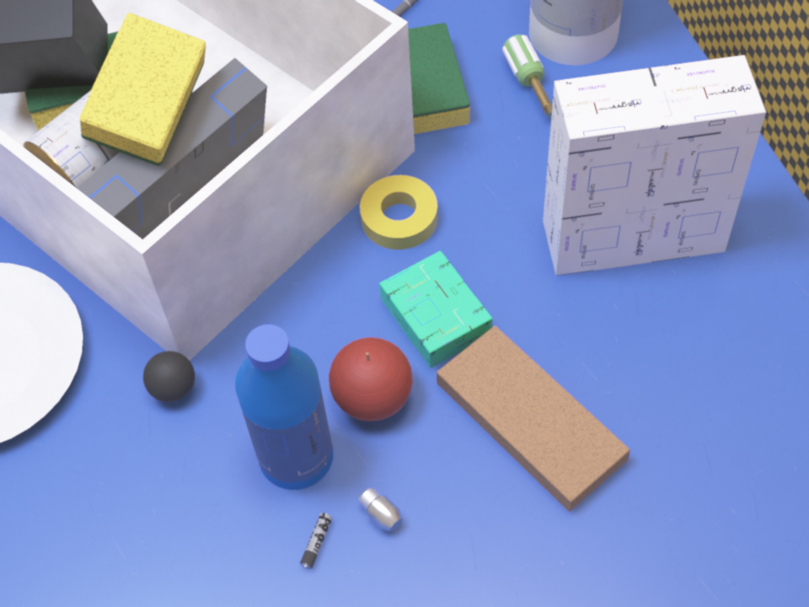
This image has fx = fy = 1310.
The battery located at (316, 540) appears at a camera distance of 102.0 cm.
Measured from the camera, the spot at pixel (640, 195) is 106.6 cm away.
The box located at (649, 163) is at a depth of 103.1 cm.
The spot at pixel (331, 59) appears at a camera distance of 120.3 cm.
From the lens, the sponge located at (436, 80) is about 123.7 cm away.
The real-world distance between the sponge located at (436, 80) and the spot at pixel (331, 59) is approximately 10.3 cm.
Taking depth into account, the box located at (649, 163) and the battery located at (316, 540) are 39.3 cm apart.
